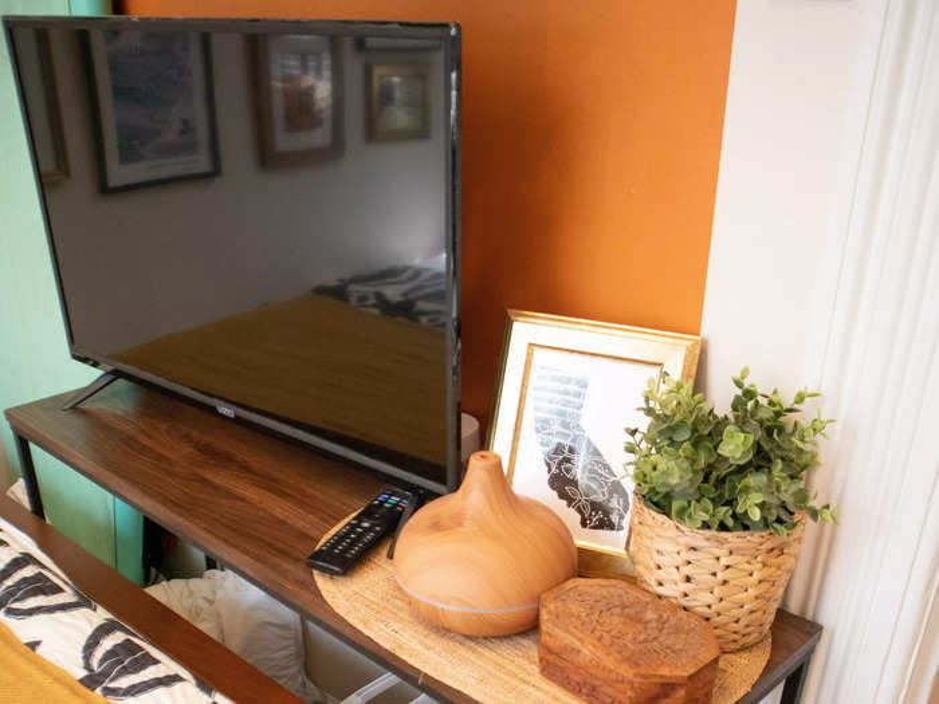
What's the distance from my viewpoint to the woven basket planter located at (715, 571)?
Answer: around 97.6 centimeters
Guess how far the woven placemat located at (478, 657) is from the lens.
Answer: around 101.9 centimeters
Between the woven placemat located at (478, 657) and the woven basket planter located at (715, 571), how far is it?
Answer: around 22.0 centimeters
